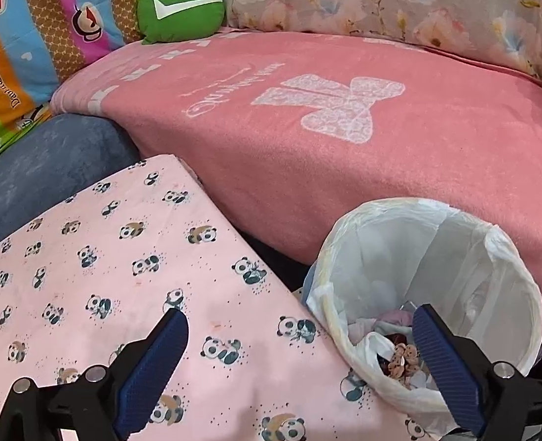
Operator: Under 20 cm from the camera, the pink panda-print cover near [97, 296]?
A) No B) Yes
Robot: A
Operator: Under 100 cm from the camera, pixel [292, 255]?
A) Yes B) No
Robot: A
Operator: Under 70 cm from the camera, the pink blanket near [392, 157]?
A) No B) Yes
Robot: B
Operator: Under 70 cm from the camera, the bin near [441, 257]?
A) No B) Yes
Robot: B
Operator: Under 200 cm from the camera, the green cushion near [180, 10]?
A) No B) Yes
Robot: B
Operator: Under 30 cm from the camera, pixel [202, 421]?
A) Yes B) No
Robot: A
